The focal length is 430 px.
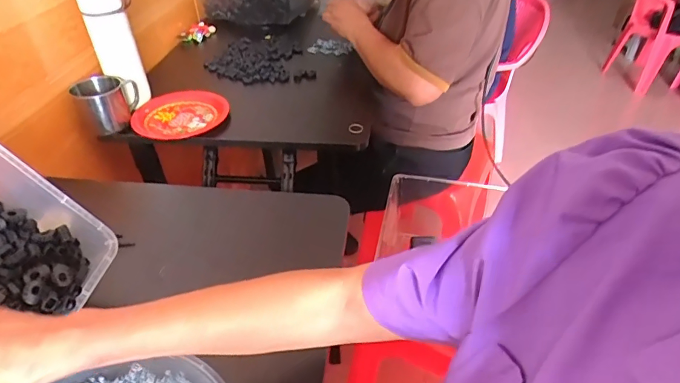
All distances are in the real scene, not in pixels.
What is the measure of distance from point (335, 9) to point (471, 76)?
0.319 m

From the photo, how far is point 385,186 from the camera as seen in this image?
3.407 ft

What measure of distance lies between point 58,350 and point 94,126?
569mm

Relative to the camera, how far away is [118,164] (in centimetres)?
79.8

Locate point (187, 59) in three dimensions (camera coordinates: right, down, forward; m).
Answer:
(-0.372, -0.322, 1.059)

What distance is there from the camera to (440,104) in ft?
2.970

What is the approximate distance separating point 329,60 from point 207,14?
1.430 ft

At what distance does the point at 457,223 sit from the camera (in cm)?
116.9

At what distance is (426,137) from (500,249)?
72.8 centimetres

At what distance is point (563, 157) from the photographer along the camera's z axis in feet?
0.815

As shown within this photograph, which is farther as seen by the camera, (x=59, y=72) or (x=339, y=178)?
(x=339, y=178)

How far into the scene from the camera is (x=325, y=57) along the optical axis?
40.49 inches

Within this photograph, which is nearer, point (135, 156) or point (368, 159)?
point (135, 156)

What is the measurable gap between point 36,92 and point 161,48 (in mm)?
437

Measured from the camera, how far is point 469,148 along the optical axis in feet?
3.361

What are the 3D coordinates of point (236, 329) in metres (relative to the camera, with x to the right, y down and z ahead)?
(-0.081, 0.108, 0.340)

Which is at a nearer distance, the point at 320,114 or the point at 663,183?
the point at 663,183

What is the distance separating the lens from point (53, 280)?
0.416m

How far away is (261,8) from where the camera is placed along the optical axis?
3.798 ft

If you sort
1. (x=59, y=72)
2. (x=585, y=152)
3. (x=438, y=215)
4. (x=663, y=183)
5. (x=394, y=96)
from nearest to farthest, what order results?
(x=663, y=183), (x=585, y=152), (x=59, y=72), (x=394, y=96), (x=438, y=215)

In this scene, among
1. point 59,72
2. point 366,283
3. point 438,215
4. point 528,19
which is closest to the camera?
point 366,283

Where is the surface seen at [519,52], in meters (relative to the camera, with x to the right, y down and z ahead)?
(0.720, -0.557, 1.746)

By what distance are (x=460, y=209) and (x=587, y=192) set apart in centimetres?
94.8
